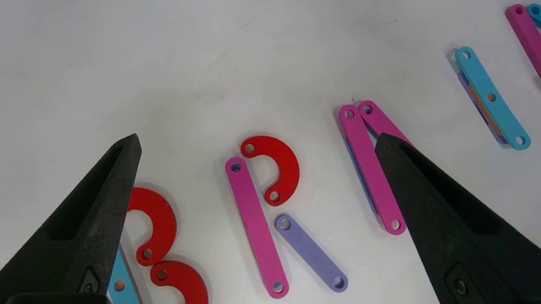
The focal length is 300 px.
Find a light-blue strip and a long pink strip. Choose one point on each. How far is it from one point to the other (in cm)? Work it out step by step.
Light-blue strip: pixel (514, 133), depth ≈ 30.1 cm
Long pink strip: pixel (516, 13), depth ≈ 33.0 cm
Offset in the image plane ≈ 13.6 cm
Depth offset = 33.0 - 30.1 = 2.9 cm
Straight-line distance = √(offset in the image plane² + depth offset²) = √(13.6² + 2.9²) = 13.9 cm
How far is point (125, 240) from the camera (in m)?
0.272
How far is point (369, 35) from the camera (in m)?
0.321
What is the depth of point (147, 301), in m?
0.266
